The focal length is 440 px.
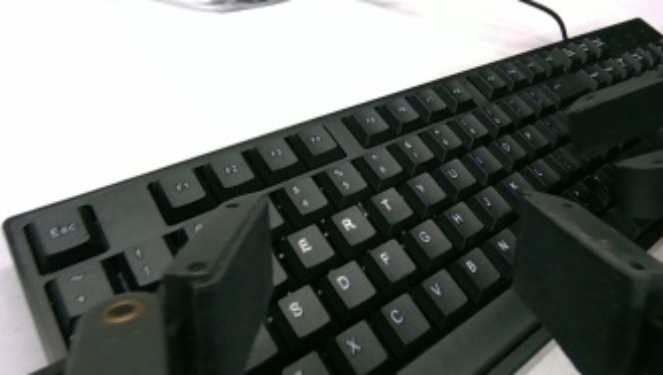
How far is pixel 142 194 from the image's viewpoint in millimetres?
157

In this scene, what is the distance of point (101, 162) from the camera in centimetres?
18.6

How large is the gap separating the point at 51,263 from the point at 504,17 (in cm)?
33.1

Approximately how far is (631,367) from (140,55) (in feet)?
0.780

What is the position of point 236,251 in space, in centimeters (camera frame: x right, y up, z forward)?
(-1.7, -1.2, 8.1)

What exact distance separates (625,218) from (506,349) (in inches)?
3.93

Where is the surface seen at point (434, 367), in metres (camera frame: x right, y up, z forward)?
(0.033, -0.058, 0.139)

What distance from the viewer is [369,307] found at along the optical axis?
0.148 m

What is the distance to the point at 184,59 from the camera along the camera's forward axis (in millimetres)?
233

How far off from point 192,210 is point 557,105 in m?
0.202

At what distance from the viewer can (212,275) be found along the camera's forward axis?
0.237ft

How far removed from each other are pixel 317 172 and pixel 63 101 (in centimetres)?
12.0

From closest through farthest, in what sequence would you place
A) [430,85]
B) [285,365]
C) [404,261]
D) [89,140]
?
[285,365] < [404,261] < [89,140] < [430,85]

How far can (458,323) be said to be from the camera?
15.4 cm

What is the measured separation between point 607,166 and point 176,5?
0.833 feet

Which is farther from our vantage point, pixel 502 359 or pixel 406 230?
pixel 406 230

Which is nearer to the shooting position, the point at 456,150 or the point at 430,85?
the point at 456,150

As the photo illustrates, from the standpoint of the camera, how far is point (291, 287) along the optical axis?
0.487 feet

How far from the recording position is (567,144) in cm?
22.7

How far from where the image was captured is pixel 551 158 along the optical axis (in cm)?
20.9

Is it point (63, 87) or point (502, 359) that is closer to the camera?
point (502, 359)

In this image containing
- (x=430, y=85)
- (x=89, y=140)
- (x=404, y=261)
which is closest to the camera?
(x=404, y=261)

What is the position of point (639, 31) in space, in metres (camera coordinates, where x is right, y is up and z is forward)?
(0.239, 0.121, 0.323)
